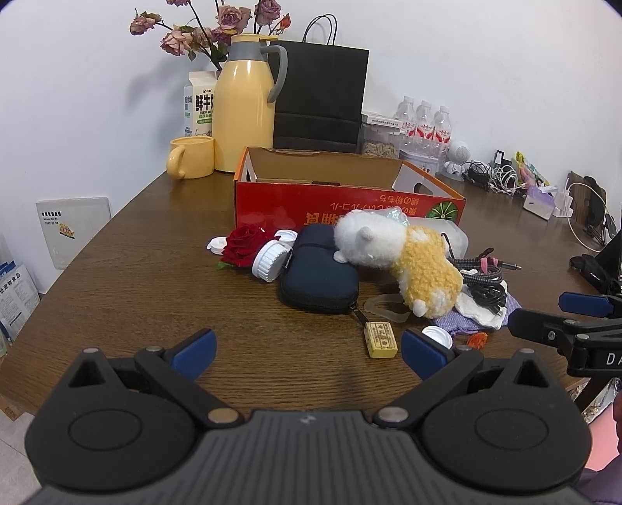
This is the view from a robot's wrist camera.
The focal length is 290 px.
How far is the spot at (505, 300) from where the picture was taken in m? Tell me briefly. 0.262 m or so.
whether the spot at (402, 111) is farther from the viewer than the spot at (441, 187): yes
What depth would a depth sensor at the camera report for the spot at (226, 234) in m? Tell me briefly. Estimated at 0.367 m.
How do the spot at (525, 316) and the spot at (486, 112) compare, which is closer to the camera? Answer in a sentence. Pretty sure it's the spot at (525, 316).
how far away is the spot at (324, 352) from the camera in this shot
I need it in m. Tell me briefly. Looks like 0.221 m.
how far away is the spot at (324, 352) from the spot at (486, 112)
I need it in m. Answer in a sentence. It comes to 0.999 m.
